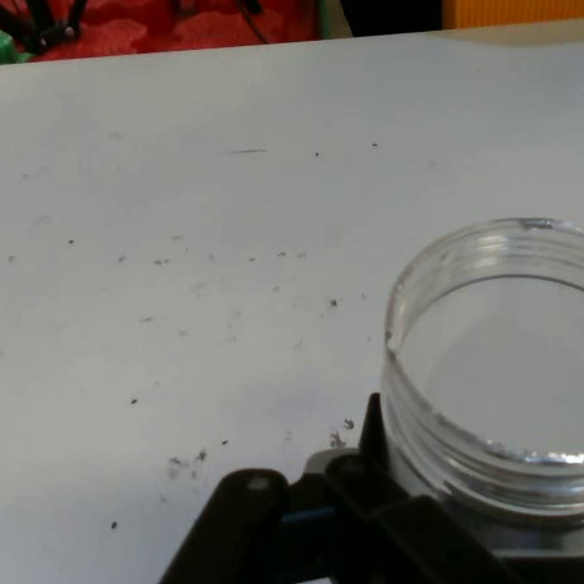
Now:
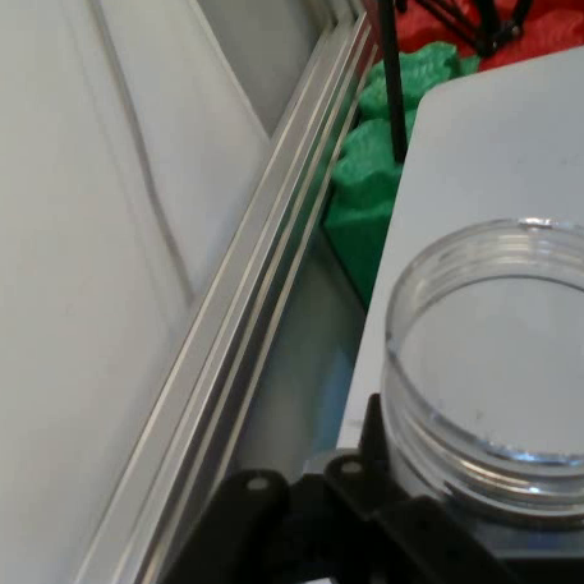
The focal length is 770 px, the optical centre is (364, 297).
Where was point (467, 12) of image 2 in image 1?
[26, 1]
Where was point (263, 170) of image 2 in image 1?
out of view
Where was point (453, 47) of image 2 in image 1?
[8, 37]
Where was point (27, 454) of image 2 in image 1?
out of view
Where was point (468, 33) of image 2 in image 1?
[12, 28]
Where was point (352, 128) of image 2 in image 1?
out of view
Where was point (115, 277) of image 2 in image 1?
out of view
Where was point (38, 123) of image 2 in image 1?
out of view
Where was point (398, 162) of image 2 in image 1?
out of view
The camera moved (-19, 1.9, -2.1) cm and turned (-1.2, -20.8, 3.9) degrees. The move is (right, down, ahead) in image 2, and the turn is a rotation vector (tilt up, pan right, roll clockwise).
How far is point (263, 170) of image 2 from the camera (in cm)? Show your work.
Match in image 1: out of view, so can't triangulate
Depth by eye ≈ 81.9 cm
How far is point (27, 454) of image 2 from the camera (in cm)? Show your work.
Match in image 1: out of view, so can't triangulate
Depth by eye ≈ 52.7 cm
